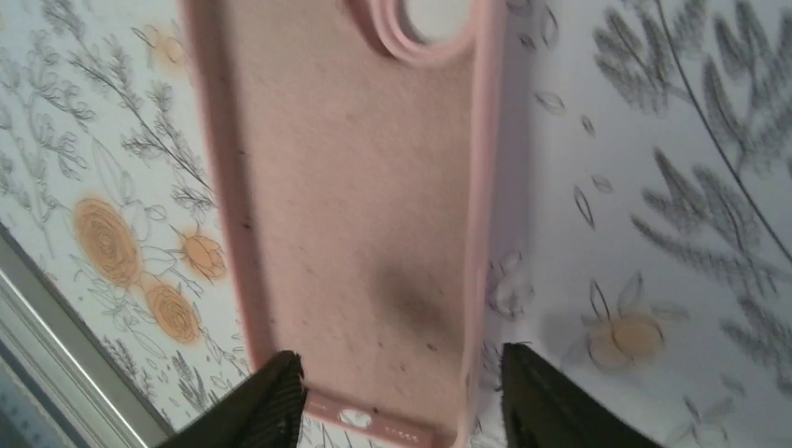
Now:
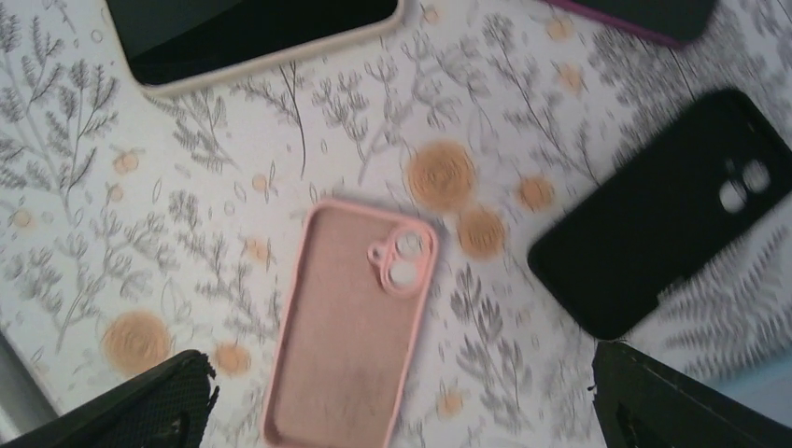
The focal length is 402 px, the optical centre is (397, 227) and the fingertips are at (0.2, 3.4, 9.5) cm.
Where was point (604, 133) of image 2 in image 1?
out of view
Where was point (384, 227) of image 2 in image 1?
out of view
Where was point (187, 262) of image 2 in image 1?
[100, 103]
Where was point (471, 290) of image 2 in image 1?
out of view
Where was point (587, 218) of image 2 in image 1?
out of view
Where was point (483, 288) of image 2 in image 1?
out of view
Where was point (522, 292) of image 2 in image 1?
out of view
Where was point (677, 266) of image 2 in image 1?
out of view
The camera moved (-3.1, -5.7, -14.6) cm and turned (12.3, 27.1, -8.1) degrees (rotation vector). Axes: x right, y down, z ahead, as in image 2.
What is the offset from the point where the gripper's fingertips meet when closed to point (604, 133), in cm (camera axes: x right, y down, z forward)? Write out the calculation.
Match in image 1: out of view, so can't triangulate
Depth ≈ 22.9 cm
Right of the camera = (x − centre x) × depth / focal length = (604 − 397) × 22.9 / 402 = 11.8 cm
Down from the camera = (y − centre y) × depth / focal length = (133 − 227) × 22.9 / 402 = -5.4 cm
Offset = (right, down, depth) − fingertips = (11.8, -5.4, 22.9) − (0.2, 3.4, 9.5) = (11.6, -8.8, 13.4) cm
Between the fingers? no
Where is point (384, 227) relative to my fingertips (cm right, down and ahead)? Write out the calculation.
Match in image 1: out of view, so can't triangulate
Depth ≈ 23.1 cm
Right of the camera = (x − centre x) × depth / focal length = (384 − 397) × 23.1 / 402 = -0.7 cm
Down from the camera = (y − centre y) × depth / focal length = (227 − 227) × 23.1 / 402 = 0.0 cm
Offset = (right, down, depth) − fingertips = (-0.7, 0.0, 23.1) − (0.2, 3.4, 9.5) = (-0.9, -3.4, 13.6) cm
Between the fingers? no
